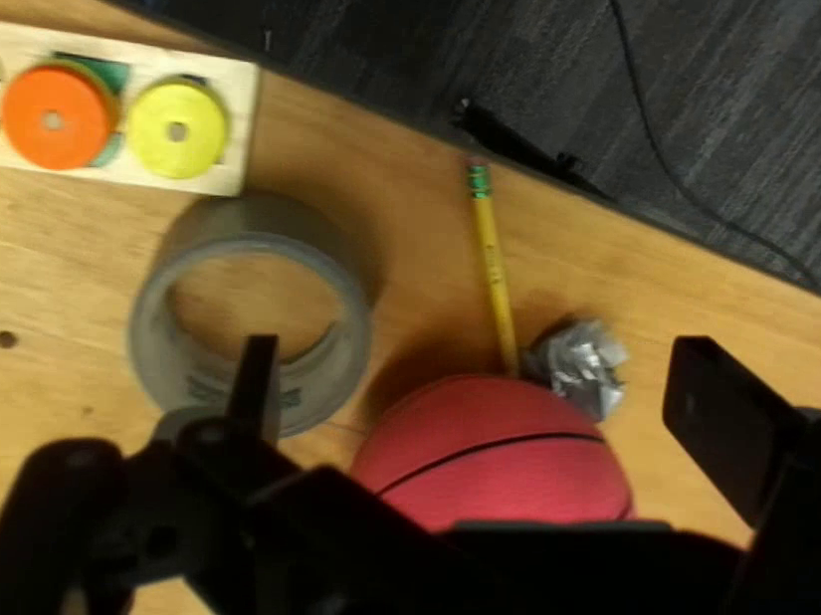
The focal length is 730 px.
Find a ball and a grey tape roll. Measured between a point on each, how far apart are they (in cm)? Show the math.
Ball: pixel (483, 452), depth ≈ 26.5 cm
Grey tape roll: pixel (258, 223), depth ≈ 26.7 cm
Gap in the image plane ≈ 11.7 cm
Depth gap = 26.7 - 26.5 = 0.2 cm
Distance = √(gap in the image plane² + depth gap²) = √(11.7² + 0.2²) = 11.7 cm
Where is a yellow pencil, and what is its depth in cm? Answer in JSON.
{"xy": [479, 173], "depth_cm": 29.9}
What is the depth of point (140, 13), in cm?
27.4
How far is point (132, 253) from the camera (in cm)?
30.9
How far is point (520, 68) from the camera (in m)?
1.171
